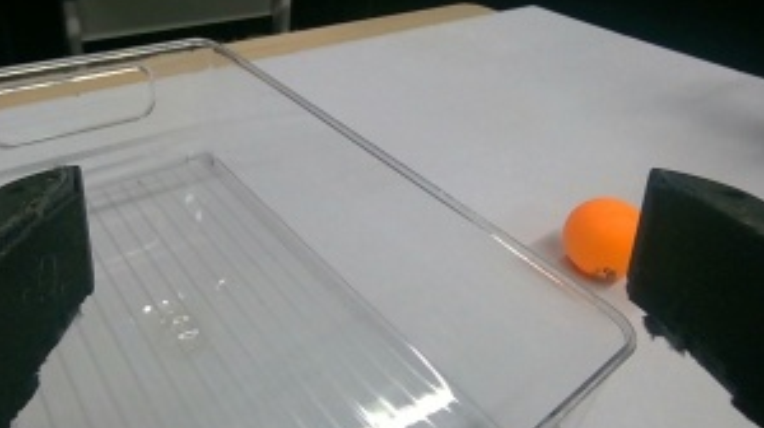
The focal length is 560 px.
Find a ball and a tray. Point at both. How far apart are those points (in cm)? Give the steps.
Ball: at (602, 235), depth ≈ 26.9 cm
Tray: at (281, 266), depth ≈ 27.7 cm
Difference in the image plane ≈ 15.8 cm
Depth difference = 27.7 − 26.9 = 0.8 cm
Distance = √(difference in the image plane² + depth difference²) = √(15.8² + 0.8²) = 15.8 cm
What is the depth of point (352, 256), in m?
0.265
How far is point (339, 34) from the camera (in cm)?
63.4
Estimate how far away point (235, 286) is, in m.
0.262
